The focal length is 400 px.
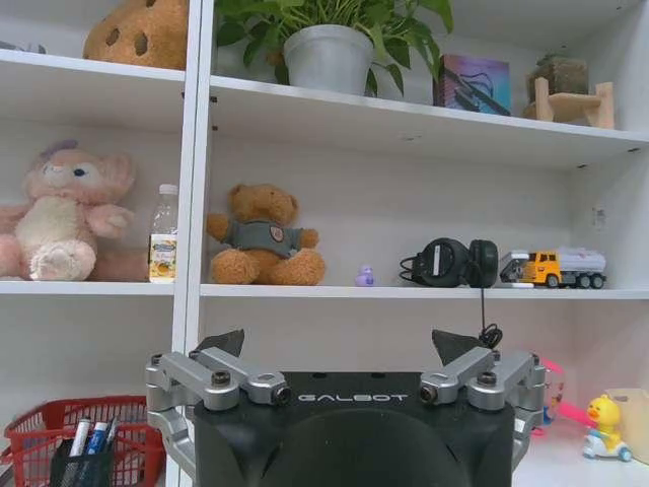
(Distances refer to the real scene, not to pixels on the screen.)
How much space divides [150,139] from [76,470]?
61.7cm

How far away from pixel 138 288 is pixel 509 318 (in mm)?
878

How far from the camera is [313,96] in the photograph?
2.268 feet

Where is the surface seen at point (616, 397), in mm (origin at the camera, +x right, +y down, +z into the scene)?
(663, 337, 877)

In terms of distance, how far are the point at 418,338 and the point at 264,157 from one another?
0.560 meters

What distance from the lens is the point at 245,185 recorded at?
2.897 ft

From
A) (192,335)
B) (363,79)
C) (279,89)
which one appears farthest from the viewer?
(363,79)

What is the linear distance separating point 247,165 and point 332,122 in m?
0.222

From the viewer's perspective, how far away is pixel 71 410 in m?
0.761

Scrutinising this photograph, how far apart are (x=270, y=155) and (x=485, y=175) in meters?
0.562

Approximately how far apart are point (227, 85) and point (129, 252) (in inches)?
14.73

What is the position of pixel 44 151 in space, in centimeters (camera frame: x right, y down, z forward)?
(-52.2, -18.0, 74.7)

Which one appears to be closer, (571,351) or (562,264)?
(562,264)

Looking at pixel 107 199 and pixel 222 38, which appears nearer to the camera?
pixel 107 199

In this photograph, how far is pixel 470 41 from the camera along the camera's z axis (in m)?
1.050

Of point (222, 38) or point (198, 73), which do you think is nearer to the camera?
point (198, 73)

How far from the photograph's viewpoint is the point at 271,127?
0.817 meters

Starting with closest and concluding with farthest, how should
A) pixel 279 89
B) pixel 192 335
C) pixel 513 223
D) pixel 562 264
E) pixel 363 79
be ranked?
pixel 192 335 < pixel 279 89 < pixel 363 79 < pixel 562 264 < pixel 513 223

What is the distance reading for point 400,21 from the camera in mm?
747

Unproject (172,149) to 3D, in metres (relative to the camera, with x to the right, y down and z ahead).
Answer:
(-0.315, -0.209, 0.853)

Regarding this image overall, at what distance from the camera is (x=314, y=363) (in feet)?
2.929

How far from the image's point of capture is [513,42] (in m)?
1.065

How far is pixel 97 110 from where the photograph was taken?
743 millimetres
